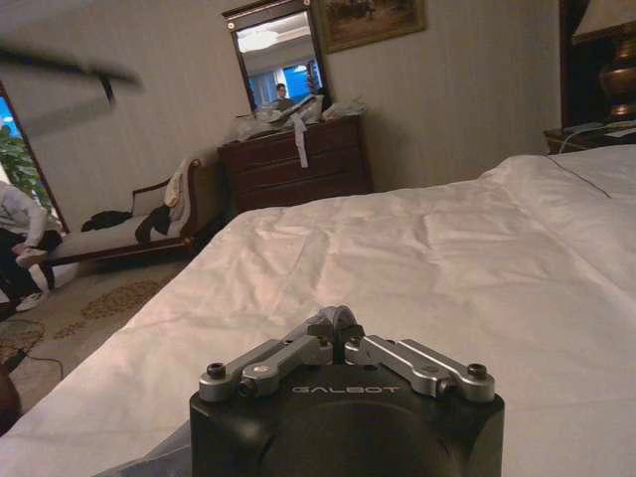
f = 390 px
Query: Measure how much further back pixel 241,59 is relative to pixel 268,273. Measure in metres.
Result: 2.27 m
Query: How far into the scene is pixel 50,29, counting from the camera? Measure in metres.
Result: 3.54 m
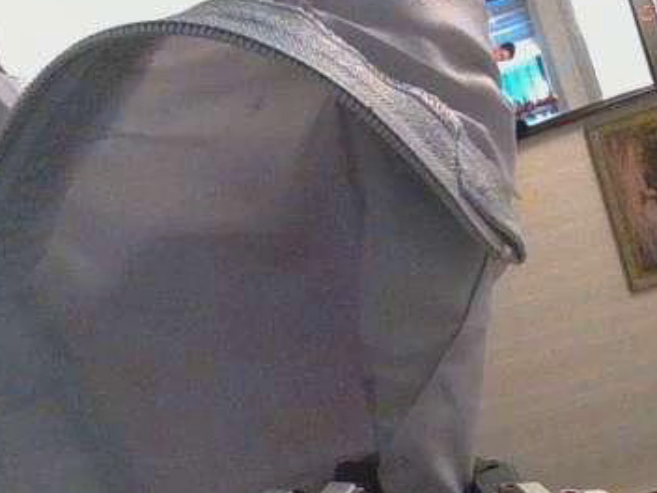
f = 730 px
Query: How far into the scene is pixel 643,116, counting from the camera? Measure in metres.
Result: 3.37 m
